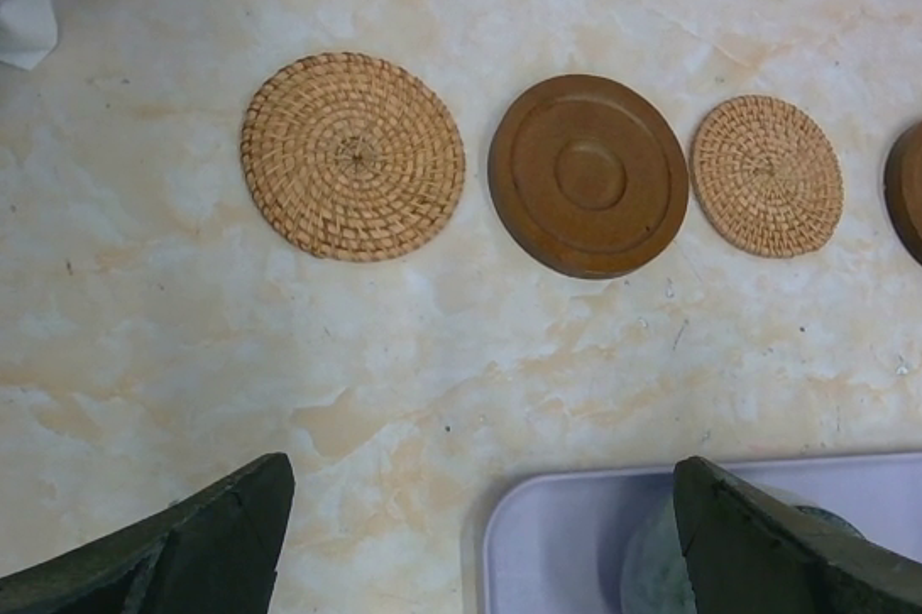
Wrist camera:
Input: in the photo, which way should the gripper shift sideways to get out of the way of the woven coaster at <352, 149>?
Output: Right.
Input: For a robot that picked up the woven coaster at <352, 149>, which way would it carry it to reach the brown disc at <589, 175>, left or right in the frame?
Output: Right.
